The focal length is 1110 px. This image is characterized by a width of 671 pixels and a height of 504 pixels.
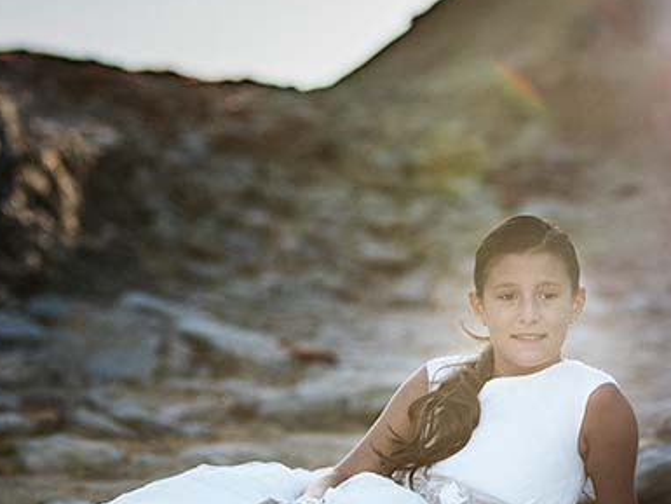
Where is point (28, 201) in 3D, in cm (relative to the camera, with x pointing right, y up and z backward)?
(-420, 68, -1511)

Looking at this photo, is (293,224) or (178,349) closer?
(178,349)

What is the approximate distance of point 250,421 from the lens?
759cm

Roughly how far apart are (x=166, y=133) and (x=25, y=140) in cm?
659

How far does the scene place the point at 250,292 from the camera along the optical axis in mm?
14628

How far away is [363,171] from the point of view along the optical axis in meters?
22.6

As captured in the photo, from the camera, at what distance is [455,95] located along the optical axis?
2795cm

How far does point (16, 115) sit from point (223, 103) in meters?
10.1

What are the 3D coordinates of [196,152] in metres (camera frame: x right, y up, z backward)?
(-2.74, 1.93, -21.76)

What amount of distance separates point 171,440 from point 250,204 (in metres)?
12.8

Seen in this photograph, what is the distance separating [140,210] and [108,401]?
979 centimetres

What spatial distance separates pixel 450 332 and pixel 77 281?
16.9 ft

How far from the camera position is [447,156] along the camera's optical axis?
2368cm

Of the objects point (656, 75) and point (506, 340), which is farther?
point (656, 75)

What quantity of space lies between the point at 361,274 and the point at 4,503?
1102cm

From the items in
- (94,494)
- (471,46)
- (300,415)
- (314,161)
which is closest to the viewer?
(94,494)

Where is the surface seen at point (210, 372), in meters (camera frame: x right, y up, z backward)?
(-1.11, -1.06, -9.67)

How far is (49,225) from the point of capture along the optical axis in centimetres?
1506

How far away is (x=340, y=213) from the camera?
19.7 meters

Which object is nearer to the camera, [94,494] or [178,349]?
[94,494]

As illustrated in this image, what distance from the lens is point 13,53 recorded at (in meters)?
27.9

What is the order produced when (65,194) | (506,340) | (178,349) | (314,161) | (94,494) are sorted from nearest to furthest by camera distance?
(506,340) < (94,494) < (178,349) < (65,194) < (314,161)

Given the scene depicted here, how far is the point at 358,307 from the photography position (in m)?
14.2
